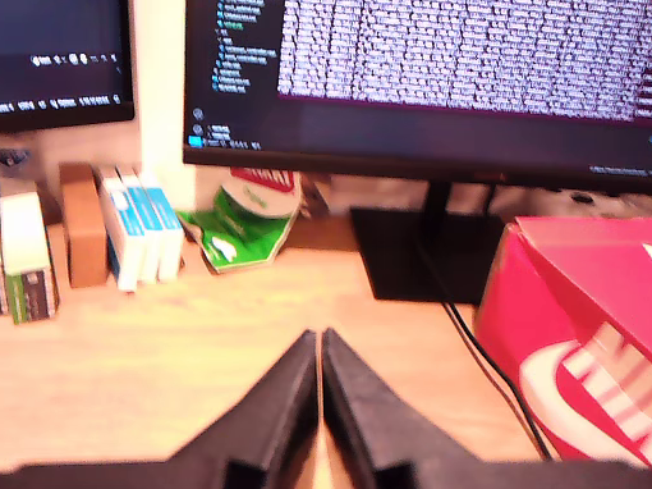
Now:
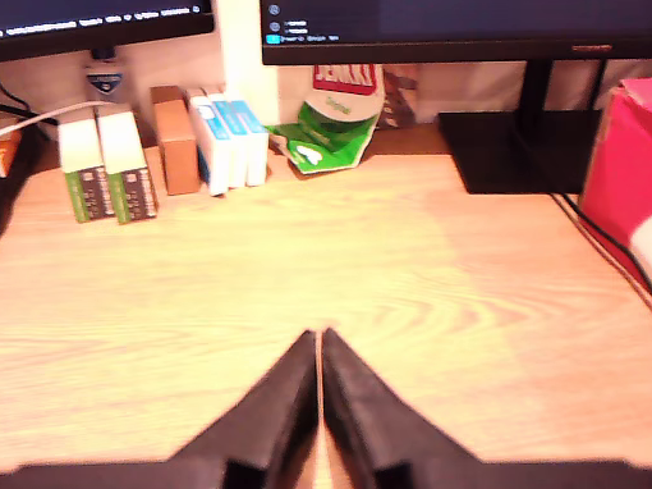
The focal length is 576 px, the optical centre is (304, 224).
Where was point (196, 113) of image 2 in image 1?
[108, 198]
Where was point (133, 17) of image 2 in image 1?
[49, 104]
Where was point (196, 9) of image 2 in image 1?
[116, 98]
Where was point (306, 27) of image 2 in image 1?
[228, 133]
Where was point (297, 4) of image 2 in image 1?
[221, 111]
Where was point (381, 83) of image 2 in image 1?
[298, 184]
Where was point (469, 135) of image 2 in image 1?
[377, 235]
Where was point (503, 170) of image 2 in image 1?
[408, 277]
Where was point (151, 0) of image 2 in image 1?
[69, 88]
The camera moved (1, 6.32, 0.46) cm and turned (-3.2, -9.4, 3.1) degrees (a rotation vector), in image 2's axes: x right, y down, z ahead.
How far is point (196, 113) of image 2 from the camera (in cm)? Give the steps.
In image 1: (108, 198)
Lens distortion: small
With the camera's turn undone = (108, 198) rotated by (3.2, 9.4, -3.1) degrees = (206, 175)
Parallax in y = 175 - 113 = 62 px
Pixels from centre = 175 - 224 = -49 px
Depth = (focal length * move down - pixels from centre * move ahead) / parallax = (576 * 6.32 - (-49) * 0.46) / 62 = (3640.32 - (-22.54)) / 62 = 3662.86 / 62 = 59.1 cm
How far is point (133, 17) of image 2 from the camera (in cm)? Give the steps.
In image 1: (49, 104)
Lens distortion: small
With the camera's turn undone = (49, 104) rotated by (3.2, 9.4, -3.1) degrees = (146, 89)
Parallax in y = 89 - 17 = 72 px
Pixels from centre = 89 - 224 = -135 px
Depth = (focal length * move down - pixels from centre * move ahead) / parallax = (576 * 6.32 - (-135) * 0.46) / 72 = (3640.32 - (-62.1)) / 72 = 3702.42 / 72 = 51.4 cm
